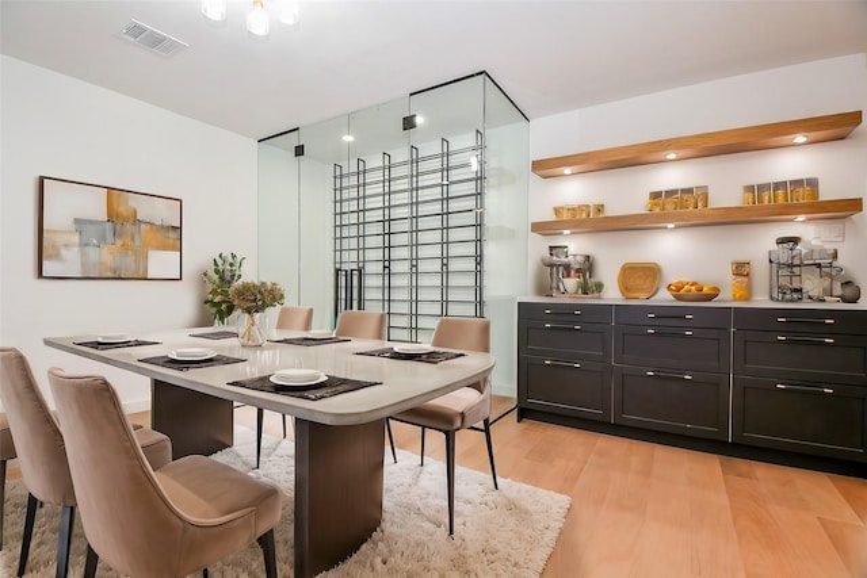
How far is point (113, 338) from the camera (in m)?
2.40
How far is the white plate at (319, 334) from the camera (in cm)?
268.4
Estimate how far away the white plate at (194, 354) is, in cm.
180.4
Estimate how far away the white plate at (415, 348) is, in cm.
205.9
